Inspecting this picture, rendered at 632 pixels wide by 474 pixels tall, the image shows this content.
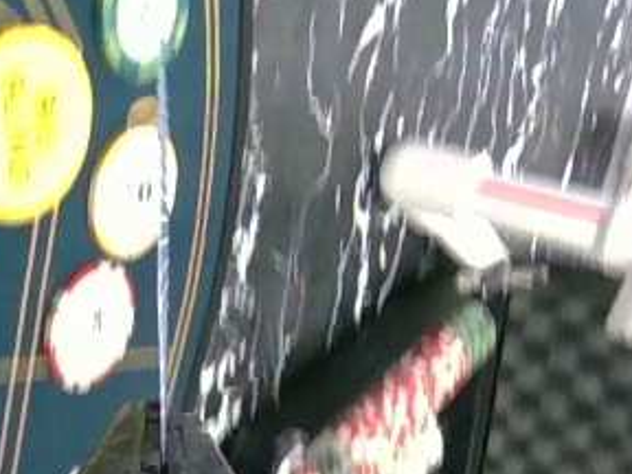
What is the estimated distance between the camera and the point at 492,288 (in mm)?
548

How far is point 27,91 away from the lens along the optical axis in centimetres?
25.4

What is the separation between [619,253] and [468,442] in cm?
21.6

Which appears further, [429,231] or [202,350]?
[429,231]

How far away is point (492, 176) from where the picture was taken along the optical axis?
1.450ft

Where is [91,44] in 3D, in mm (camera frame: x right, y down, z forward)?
(-66, -56, 275)

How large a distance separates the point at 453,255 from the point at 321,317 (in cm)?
11.2

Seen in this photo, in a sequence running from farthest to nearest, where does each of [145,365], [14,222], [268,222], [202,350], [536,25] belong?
[536,25], [268,222], [202,350], [145,365], [14,222]

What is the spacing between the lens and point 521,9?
0.58 m

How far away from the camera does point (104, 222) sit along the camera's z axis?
29.9cm

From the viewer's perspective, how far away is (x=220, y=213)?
1.185 ft

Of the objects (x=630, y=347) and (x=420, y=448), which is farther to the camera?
(x=630, y=347)

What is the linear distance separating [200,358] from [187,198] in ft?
0.24

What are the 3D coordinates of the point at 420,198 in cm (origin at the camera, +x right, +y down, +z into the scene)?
(4.7, -1.7, 45.8)

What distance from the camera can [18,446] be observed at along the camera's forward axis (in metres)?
0.29

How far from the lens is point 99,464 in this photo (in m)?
0.11

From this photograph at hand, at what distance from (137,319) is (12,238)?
0.232 ft

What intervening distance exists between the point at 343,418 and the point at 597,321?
0.614 feet

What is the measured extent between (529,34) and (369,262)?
195mm

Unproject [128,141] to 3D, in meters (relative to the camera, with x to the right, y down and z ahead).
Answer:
(-0.060, -0.030, 0.300)

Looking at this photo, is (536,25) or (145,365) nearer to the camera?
(145,365)

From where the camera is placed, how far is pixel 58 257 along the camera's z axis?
11.25 inches

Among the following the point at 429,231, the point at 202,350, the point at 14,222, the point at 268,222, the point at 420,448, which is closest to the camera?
the point at 14,222
